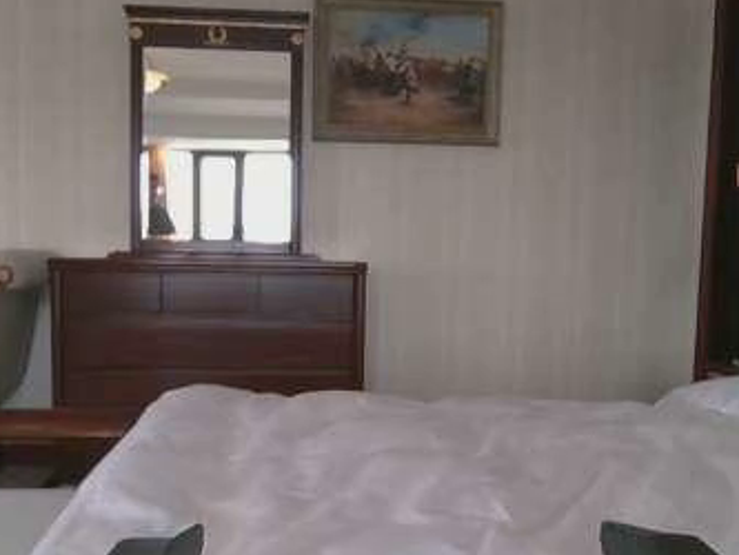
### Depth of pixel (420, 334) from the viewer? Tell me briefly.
Pixel (420, 334) has a depth from the camera of 380.7cm.

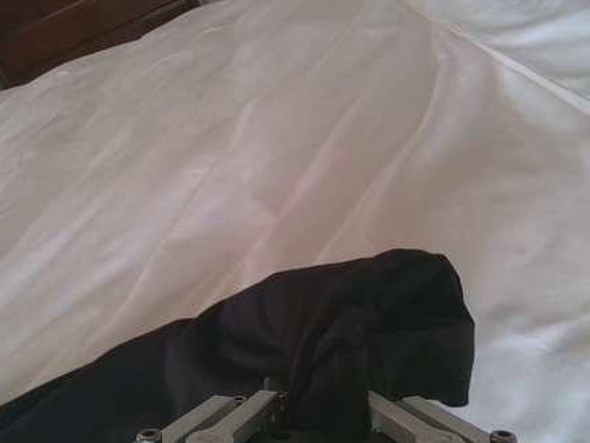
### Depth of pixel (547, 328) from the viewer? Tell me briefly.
Pixel (547, 328) has a depth from the camera of 25.8cm.

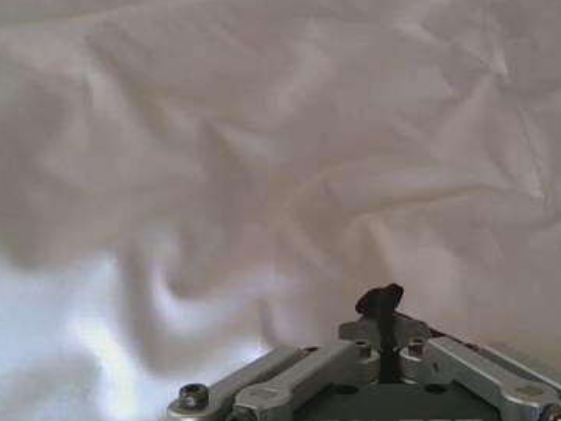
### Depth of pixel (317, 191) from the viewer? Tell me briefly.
Pixel (317, 191) has a depth from the camera of 33.0cm.

